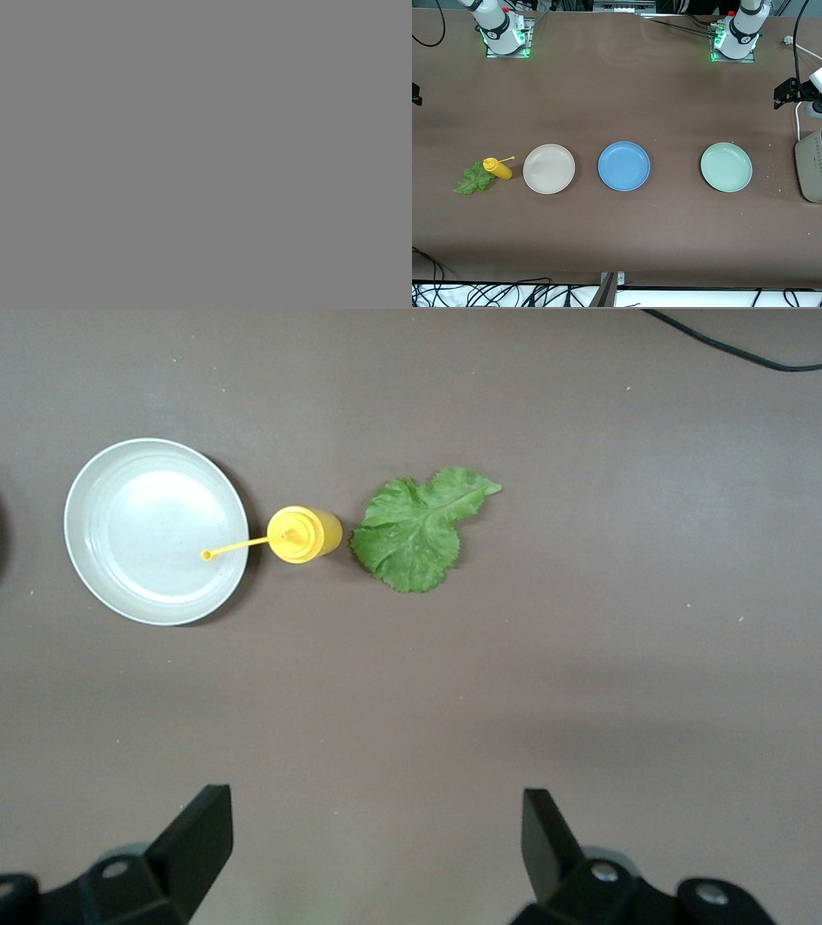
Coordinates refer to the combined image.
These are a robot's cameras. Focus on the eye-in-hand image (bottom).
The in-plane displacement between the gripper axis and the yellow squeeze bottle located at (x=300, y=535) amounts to 79 millimeters to the left and 99 millimeters up.
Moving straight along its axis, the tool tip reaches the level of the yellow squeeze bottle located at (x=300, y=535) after 257 millimeters.
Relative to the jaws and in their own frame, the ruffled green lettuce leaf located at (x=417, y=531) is 19 millimeters to the right, 110 millimeters up and 390 millimeters forward.
